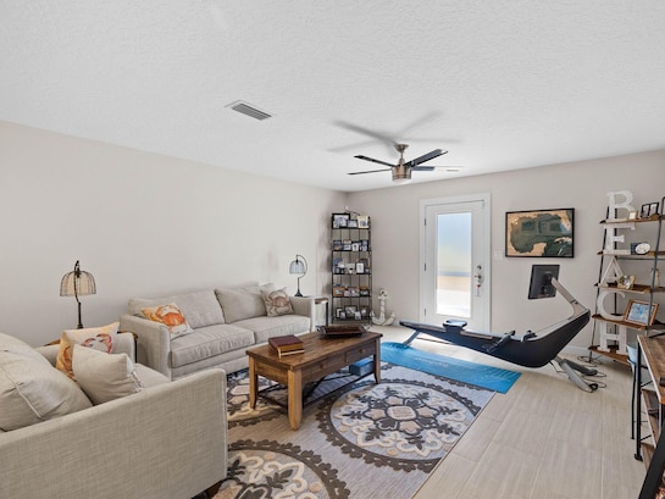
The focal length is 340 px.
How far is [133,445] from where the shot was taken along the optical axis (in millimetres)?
1602

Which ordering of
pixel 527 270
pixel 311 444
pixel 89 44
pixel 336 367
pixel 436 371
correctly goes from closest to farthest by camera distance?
pixel 89 44
pixel 311 444
pixel 336 367
pixel 436 371
pixel 527 270

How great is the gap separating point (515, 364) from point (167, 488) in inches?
132

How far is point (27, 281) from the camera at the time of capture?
316 centimetres

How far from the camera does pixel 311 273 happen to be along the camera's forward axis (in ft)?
19.7

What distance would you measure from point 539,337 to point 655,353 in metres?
1.51

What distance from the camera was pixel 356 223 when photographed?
20.1ft

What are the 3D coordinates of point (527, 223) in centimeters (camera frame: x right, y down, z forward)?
(270, -35, 455)

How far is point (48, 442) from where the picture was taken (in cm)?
138

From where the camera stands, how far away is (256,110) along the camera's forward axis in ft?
8.98

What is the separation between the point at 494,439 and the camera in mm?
2411

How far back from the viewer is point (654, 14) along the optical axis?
157cm

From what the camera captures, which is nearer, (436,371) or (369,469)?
(369,469)

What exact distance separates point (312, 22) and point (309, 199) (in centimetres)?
429

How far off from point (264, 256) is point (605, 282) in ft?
14.6

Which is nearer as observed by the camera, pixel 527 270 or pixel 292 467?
pixel 292 467

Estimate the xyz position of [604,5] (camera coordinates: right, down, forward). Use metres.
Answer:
(1.25, -1.12, 1.51)

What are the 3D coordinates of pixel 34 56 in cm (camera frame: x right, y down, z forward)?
(-173, -112, 202)

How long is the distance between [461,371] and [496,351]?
0.47m

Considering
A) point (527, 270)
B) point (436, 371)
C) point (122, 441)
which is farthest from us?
point (527, 270)

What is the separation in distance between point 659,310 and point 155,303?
561 cm

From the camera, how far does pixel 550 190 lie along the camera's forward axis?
14.5 ft

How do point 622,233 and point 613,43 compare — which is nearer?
point 613,43
